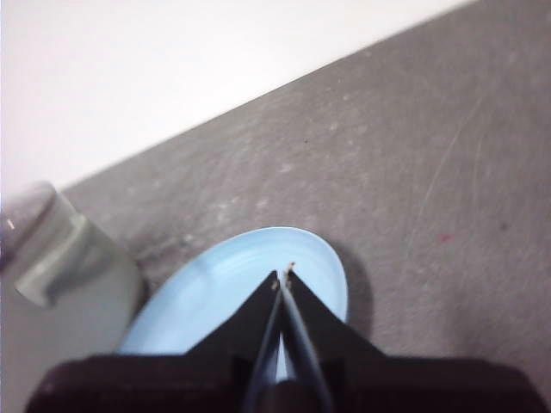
How much more forward travel do the fingers need to be level with the blue plate seen at column 224, row 288 (centimetres)? Answer in a sentence.

The axial distance from the jaws to the blue plate seen at column 224, row 288 is 19 cm.

Teleop question: on the wrist feed, do I drive up or down to aim at the blue plate seen at column 224, row 288? Answer in a sentence.

In this camera frame, the fingers aim at the blue plate seen at column 224, row 288 once they move down.

Which direction and how far sideways to align the fingertips with the blue plate seen at column 224, row 288 (centimetres)? Answer in a sentence.

To line the gripper up with the blue plate seen at column 224, row 288, it needs to move 5 cm left.

